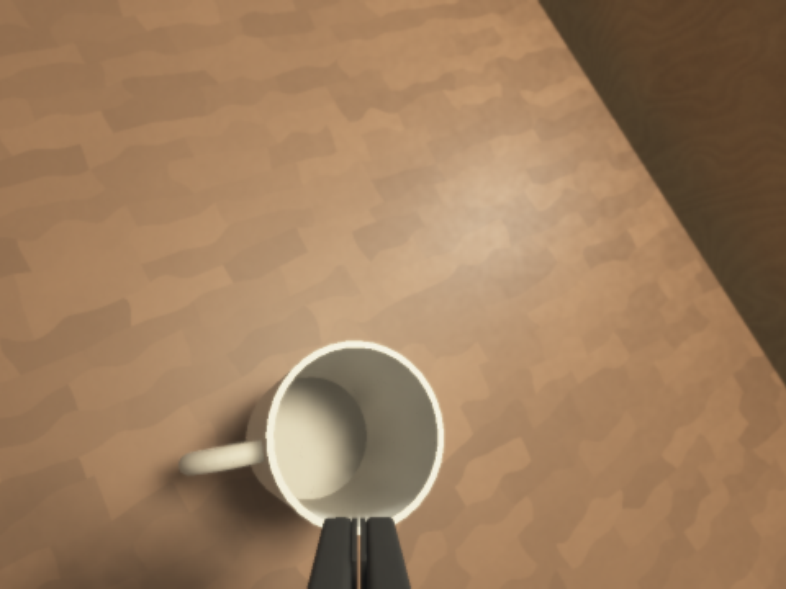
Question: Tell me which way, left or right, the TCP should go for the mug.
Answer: That's left.

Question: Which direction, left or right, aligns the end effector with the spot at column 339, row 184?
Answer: Left, as far as I can tell.

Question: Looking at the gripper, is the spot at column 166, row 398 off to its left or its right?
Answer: Easy: left.

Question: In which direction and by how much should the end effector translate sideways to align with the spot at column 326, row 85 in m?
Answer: Around 0.027m left.

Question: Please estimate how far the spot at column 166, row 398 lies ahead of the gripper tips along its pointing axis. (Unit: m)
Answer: 0.163m along the approach axis.

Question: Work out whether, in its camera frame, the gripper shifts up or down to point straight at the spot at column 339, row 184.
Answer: It's up.

